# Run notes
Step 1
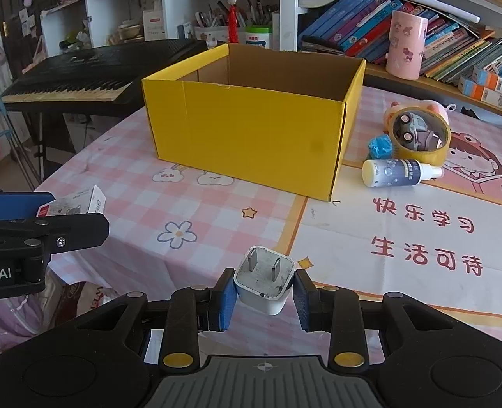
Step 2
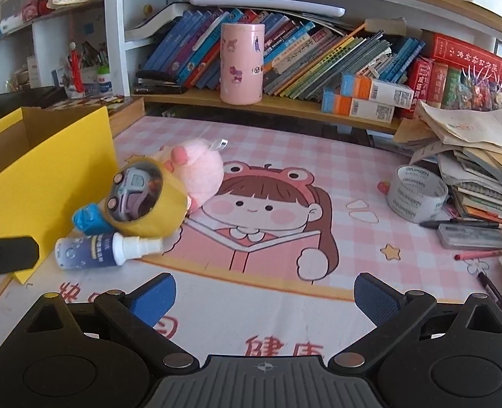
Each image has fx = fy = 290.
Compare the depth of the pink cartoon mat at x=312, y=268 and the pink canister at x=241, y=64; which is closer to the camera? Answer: pink cartoon mat
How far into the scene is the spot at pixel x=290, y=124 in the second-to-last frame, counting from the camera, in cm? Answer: 27.1
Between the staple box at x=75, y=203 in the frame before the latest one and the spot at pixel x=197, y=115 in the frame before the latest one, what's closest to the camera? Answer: staple box at x=75, y=203 in the frame before the latest one
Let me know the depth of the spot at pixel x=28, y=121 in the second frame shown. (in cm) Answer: 38.7
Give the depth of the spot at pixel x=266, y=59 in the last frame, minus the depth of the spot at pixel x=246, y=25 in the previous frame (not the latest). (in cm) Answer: -24.1
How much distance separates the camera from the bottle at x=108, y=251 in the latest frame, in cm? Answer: 25.7
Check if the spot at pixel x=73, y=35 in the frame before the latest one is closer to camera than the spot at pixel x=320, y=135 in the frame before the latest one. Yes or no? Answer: no
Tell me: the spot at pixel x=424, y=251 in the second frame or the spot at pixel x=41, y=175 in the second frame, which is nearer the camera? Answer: spot at pixel x=41, y=175 in the second frame
